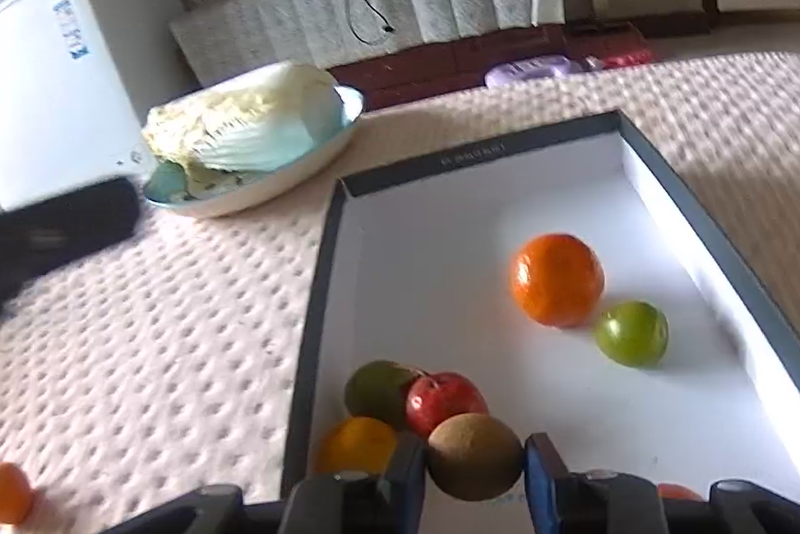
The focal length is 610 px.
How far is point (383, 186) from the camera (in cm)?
35.6
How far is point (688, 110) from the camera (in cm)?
41.7
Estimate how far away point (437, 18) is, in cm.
164.4
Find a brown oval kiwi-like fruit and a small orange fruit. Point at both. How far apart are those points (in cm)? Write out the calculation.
Brown oval kiwi-like fruit: pixel (476, 457), depth: about 12.5 cm
Small orange fruit: pixel (6, 498), depth: about 23.3 cm
Gap in the image plane: about 25.0 cm
Depth gap = 23.3 - 12.5 = 10.8 cm
Distance = sqrt(gap in the image plane^2 + depth gap^2) = sqrt(25.0^2 + 10.8^2) = 27.2 cm
